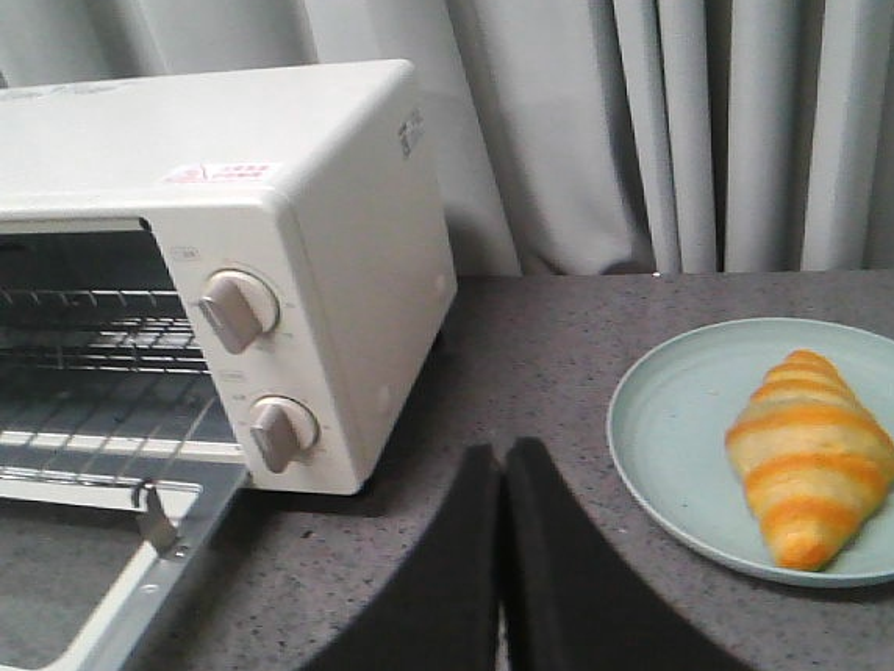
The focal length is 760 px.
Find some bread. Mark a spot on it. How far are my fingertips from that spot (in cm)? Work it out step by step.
Where the fingertips would meet: at (510, 499), depth: about 11.7 cm
Bread: at (815, 457), depth: about 37.0 cm
Forward = object depth - fingertip depth = 37.0 - 11.7 = 25.3 cm
Right of the fingertips: about 14.8 cm
Down from the fingertips: about 4.8 cm
Distance = sqrt(forward^2 + right^2 + down^2) = sqrt(25.3^2 + 14.8^2 + 4.8^2) = 29.7 cm
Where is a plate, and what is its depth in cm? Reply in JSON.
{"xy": [675, 402], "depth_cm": 47.2}
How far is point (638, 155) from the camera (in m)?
0.592
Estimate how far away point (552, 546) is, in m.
0.083
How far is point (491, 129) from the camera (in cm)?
60.6
